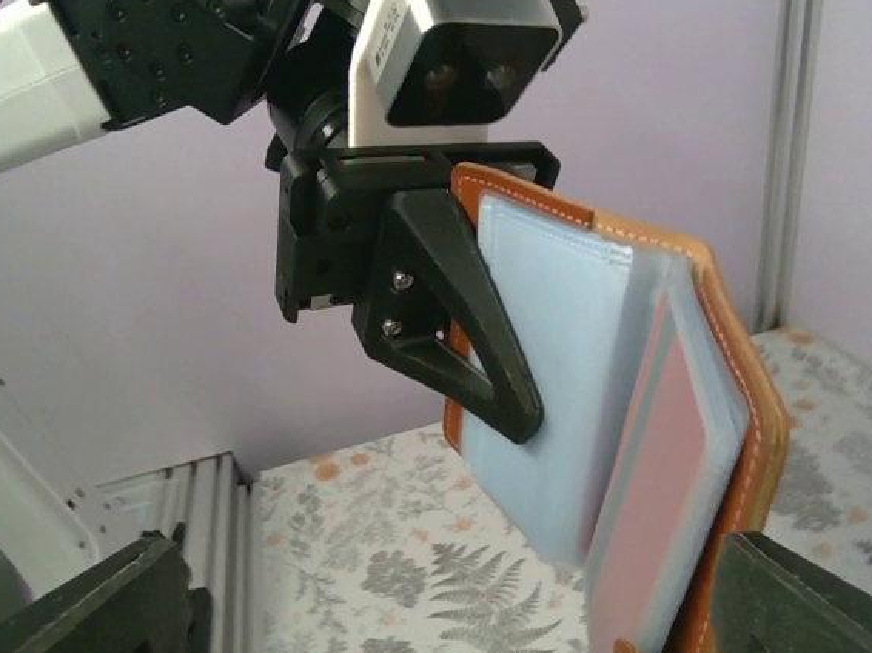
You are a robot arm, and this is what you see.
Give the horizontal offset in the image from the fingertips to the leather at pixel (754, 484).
Right: 4.9 cm
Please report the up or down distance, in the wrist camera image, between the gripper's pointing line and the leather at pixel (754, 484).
Up: 0.4 cm
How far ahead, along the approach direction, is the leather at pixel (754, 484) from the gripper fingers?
~1.6 cm
